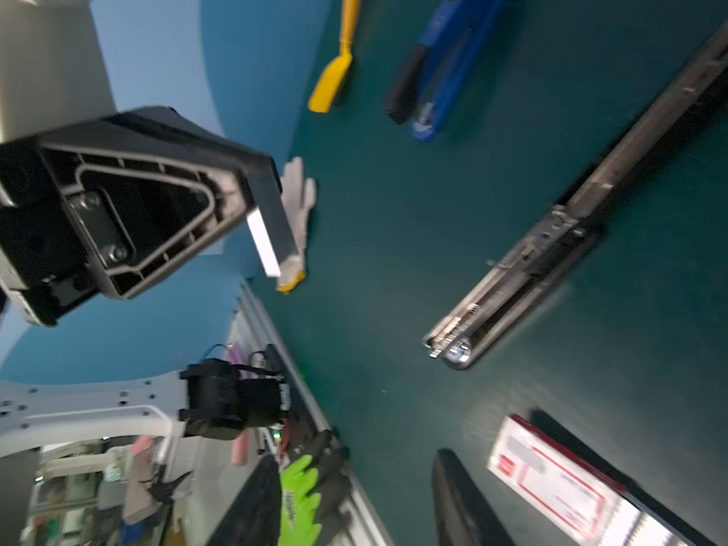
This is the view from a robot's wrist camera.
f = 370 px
(1) Which would the camera see as farther away: the blue stapler at (453, 51) or pixel (538, 256)?
Solution: It's the blue stapler at (453, 51).
(2) What's the additional depth of pixel (440, 209) compared with pixel (57, 13)?
Solution: 235 mm behind.
(3) what is distance of pixel (151, 50) to the camera
Solution: Roughly 571 mm.
(4) Work out how far pixel (677, 64) is from the camera's viewpoint.
Solution: I'd say 223 mm.
